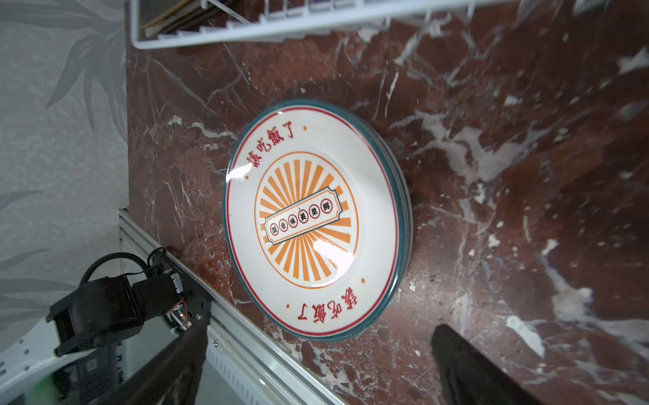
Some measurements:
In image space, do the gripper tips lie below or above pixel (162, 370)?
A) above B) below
A
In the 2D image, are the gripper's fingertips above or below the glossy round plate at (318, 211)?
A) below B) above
A
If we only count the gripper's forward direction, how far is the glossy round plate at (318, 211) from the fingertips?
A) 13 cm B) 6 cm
A
